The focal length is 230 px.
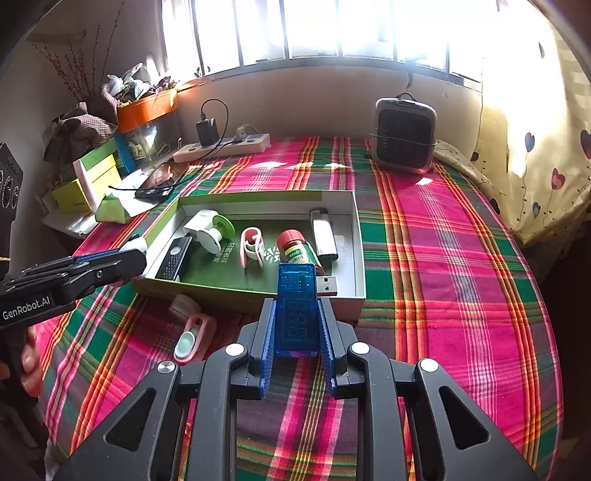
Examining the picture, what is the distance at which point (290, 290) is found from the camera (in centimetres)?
12.3

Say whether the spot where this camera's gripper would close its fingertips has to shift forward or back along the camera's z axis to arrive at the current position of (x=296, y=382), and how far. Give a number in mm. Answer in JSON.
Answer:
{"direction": "forward", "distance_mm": 19}

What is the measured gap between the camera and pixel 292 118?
0.55 meters

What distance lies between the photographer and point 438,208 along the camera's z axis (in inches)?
11.28

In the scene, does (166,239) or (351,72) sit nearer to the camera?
(166,239)

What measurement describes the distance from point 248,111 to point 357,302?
62.5 cm

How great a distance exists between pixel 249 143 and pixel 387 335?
0.47 m

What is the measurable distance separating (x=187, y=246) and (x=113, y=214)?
0.771 feet

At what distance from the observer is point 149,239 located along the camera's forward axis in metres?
0.24

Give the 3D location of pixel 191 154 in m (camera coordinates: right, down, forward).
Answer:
(-0.262, -0.239, 0.502)

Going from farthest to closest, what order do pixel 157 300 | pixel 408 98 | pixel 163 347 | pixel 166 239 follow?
pixel 408 98 > pixel 166 239 > pixel 157 300 > pixel 163 347

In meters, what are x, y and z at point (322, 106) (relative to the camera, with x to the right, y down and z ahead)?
(0.074, -0.373, 0.511)

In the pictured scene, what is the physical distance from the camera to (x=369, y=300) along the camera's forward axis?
0.634ft

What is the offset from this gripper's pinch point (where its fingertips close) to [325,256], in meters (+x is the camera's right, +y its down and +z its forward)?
(0.030, -0.029, 0.095)

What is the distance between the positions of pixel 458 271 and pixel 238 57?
2.370 ft

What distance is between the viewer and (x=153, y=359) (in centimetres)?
16.1

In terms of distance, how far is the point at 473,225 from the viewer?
0.25 meters

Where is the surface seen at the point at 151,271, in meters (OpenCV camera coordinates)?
(-0.176, 0.028, 0.239)

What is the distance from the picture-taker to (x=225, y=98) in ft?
1.82

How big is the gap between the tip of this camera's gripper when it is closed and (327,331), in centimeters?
4.2

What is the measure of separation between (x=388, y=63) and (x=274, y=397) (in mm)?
659

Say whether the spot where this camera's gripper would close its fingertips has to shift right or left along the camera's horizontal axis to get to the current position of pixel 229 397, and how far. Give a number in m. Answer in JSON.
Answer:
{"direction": "left", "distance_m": 0.021}

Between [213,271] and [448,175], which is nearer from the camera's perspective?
[213,271]

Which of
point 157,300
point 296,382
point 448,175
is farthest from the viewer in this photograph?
point 448,175

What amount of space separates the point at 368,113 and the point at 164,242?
21.44 inches

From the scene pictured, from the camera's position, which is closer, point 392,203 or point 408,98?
point 392,203

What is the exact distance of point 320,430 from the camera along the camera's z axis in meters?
0.12
